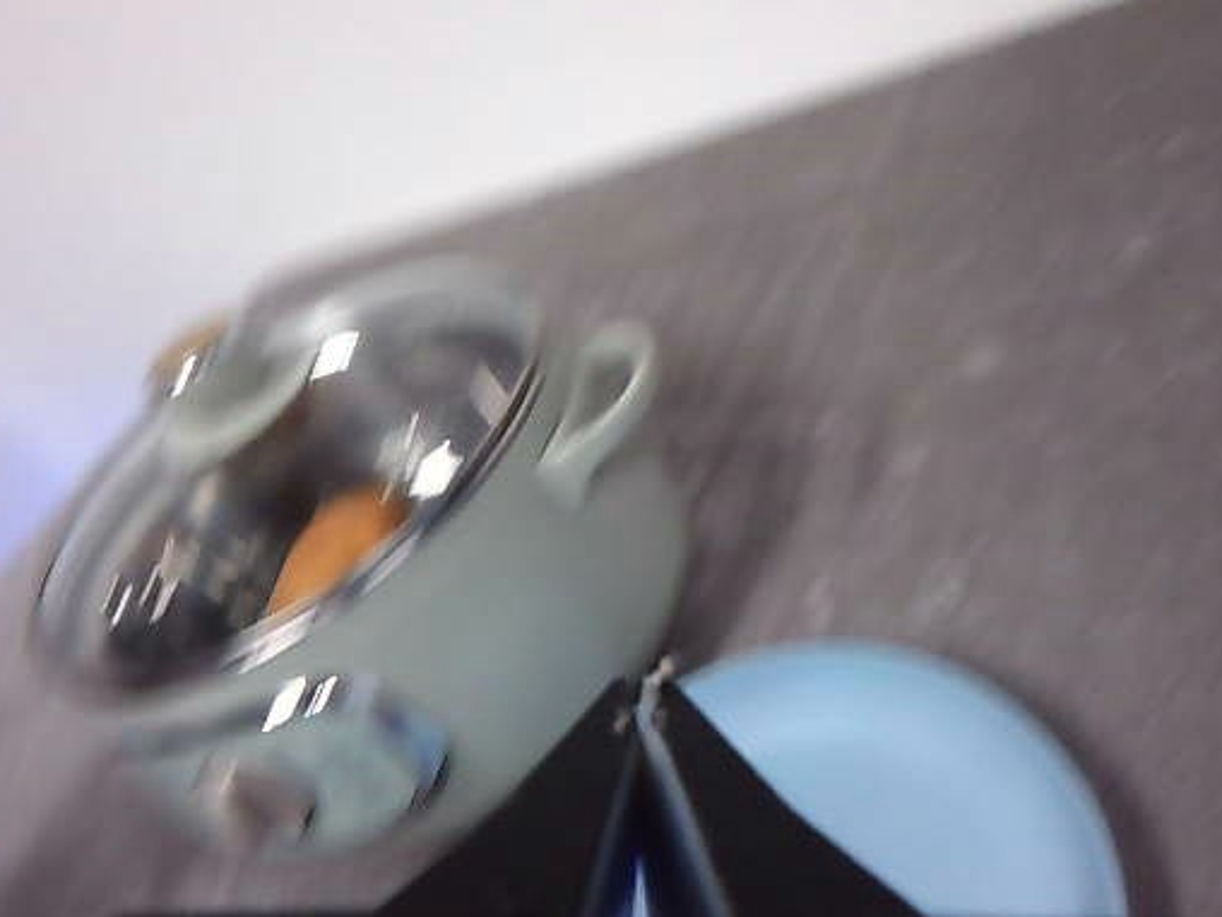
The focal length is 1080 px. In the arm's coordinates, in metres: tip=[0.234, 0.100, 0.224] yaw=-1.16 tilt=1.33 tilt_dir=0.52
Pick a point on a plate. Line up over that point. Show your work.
Plate: pixel (912, 793)
Where the gripper would land: below the image
Error right in the image ~ 0.003 m
Error up in the image ~ 0.133 m
Image right, in the arm's axes = (cos(yaw), sin(yaw)) = (cos(-1.16), sin(-1.16)) = (0.399, -0.917)
Image up, in the arm's axes = (-sin(yaw), cos(yaw)) = (0.917, 0.399)
Move = error right * image right + error up * image up = 0.003 * (0.399, -0.917) + 0.133 * (0.917, 0.399) = (0.123, 0.050) m
Target = tip + move = (0.234, 0.100) + (0.123, 0.050) = (0.357, 0.150) m
Distance to move = sqrt(0.123**2 + 0.050**2) = 0.133 m
Lined up to begin with (within 0.02 m)? 0.133 >= 0.02, so no
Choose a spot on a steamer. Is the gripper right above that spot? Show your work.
Steamer: pixel (374, 561)
Where the gripper would land: below the image
Error right in the image ~ -0.127 m
Error up in the image ~ 0.172 m
Image right, in the arm's axes = (cos(yaw), sin(yaw)) = (cos(-1.16), sin(-1.16)) = (0.399, -0.917)
Image up, in the arm's axes = (-sin(yaw), cos(yaw)) = (0.917, 0.399)
Move = error right * image right + error up * image up = -0.127 * (0.399, -0.917) + 0.172 * (0.917, 0.399) = (0.107, 0.185) m
Target = tip + move = (0.234, 0.100) + (0.107, 0.185) = (0.341, 0.285) m
Distance to move = sqrt(0.107**2 + 0.185**2) = 0.214 m
Lined up (within 0.02 m)? 0.214 >= 0.02, so no
